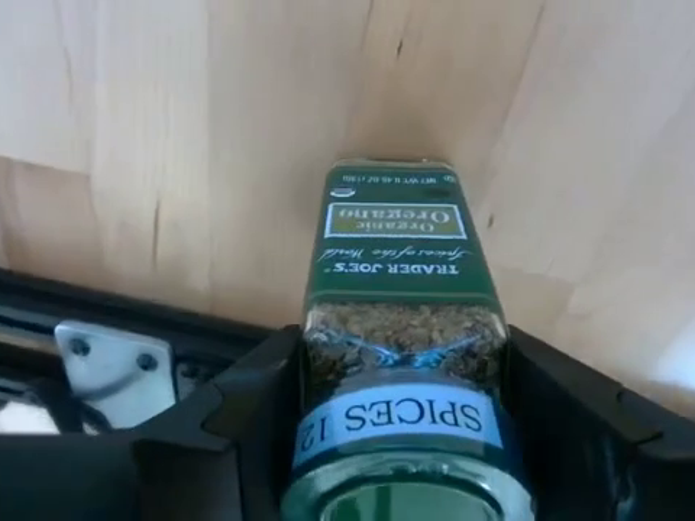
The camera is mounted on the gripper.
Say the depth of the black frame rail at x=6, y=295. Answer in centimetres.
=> 20.1 centimetres
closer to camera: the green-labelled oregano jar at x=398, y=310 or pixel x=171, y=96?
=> the green-labelled oregano jar at x=398, y=310
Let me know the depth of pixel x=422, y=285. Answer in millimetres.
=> 97 millimetres
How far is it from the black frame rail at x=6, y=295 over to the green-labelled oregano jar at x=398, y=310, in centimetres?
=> 19.3 centimetres
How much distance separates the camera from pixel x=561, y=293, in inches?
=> 7.2 inches
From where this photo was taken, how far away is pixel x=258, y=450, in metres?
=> 0.066 metres
